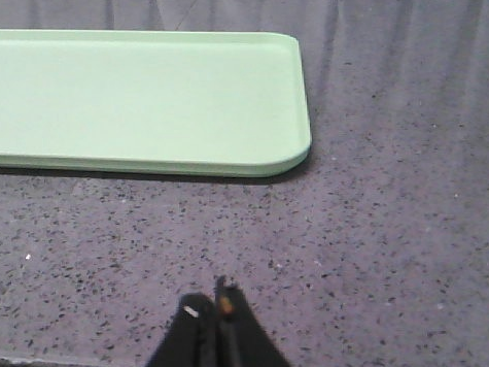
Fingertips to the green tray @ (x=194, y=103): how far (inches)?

11.1 in.

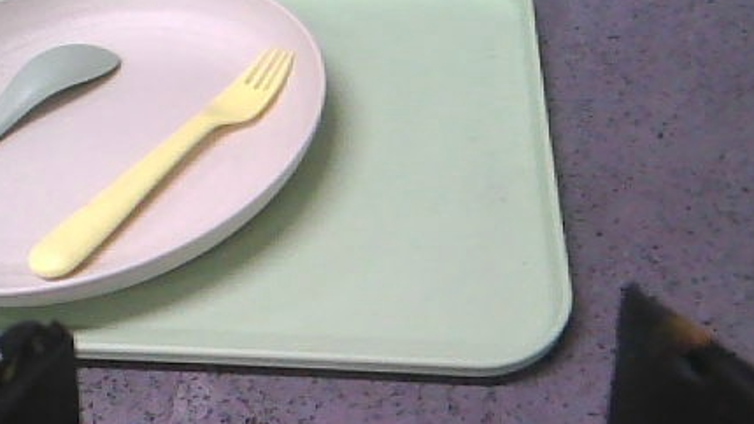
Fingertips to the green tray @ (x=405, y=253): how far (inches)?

9.0 in.

